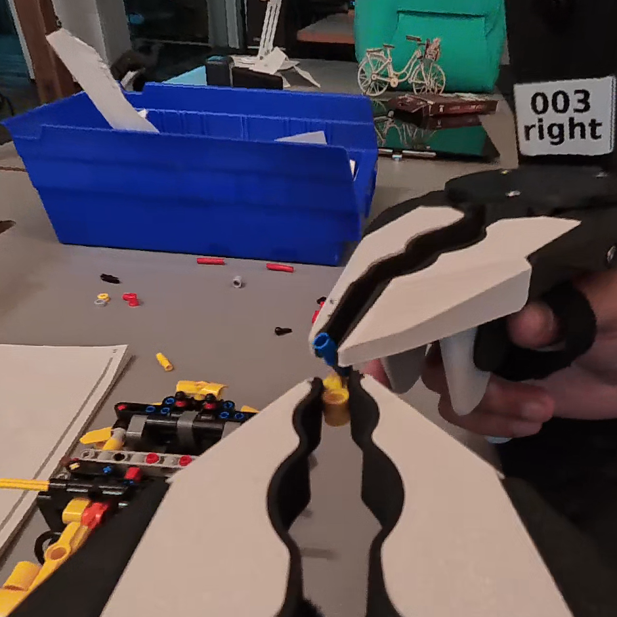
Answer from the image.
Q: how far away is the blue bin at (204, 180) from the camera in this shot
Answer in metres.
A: 0.473
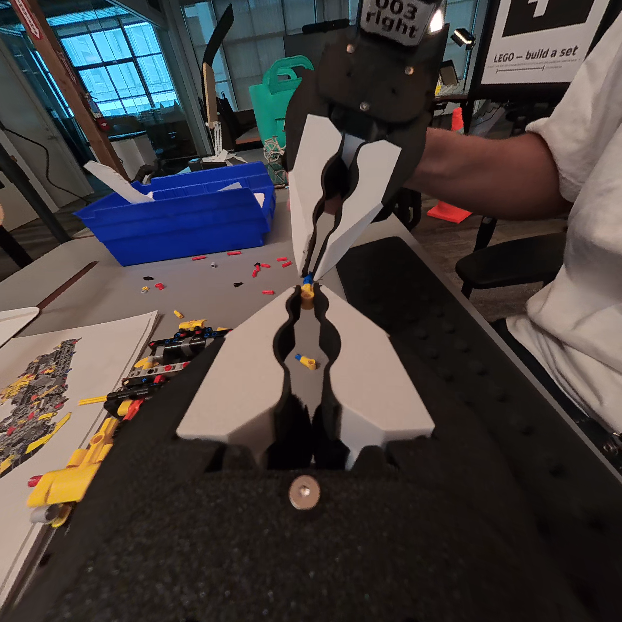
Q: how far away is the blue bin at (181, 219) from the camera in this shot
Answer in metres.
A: 0.419
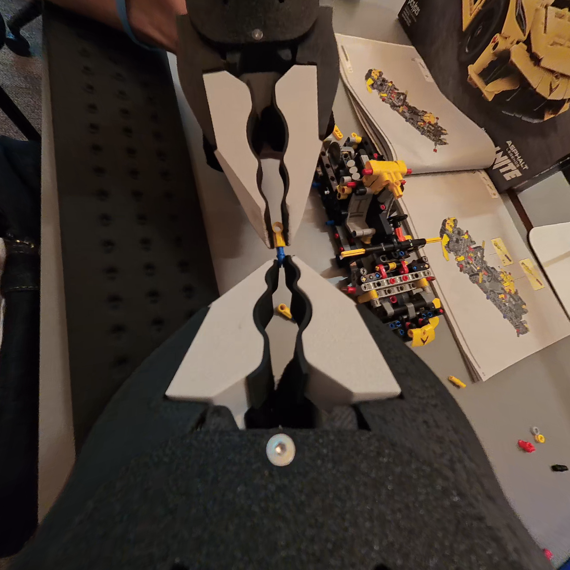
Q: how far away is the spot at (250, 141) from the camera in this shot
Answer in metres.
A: 0.138
